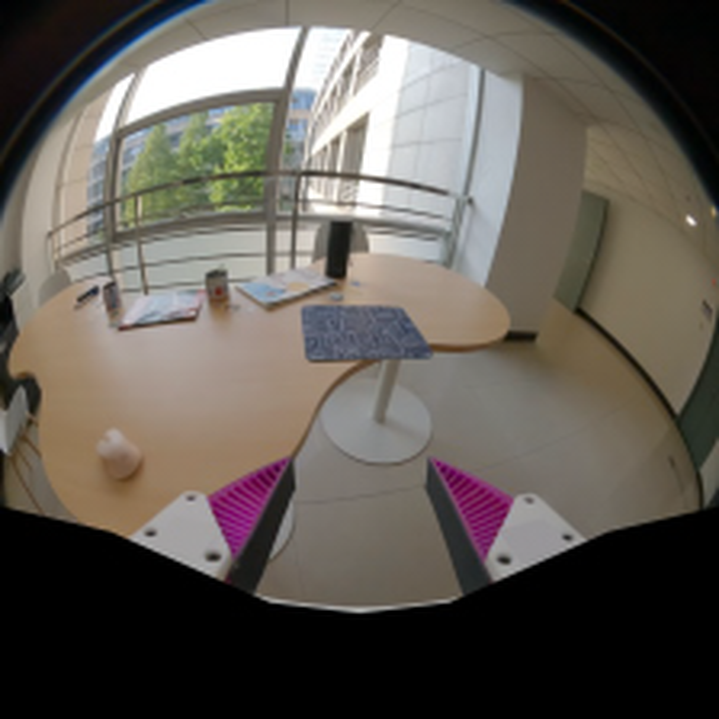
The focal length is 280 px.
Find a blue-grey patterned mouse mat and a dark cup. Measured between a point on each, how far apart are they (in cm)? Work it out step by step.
Blue-grey patterned mouse mat: pixel (364, 332), depth ~ 70.8 cm
Dark cup: pixel (219, 287), depth ~ 71.7 cm
Gap in the image plane ~ 43.5 cm
Depth gap = 71.7 - 70.8 = 0.9 cm
Distance = sqrt(gap in the image plane**2 + depth gap**2) = sqrt(43.5**2 + 0.9**2) = 43.5 cm
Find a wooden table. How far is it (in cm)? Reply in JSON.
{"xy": [194, 386], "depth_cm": 47.8}
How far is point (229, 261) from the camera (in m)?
1.935
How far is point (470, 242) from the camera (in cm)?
205.9
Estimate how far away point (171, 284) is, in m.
1.874
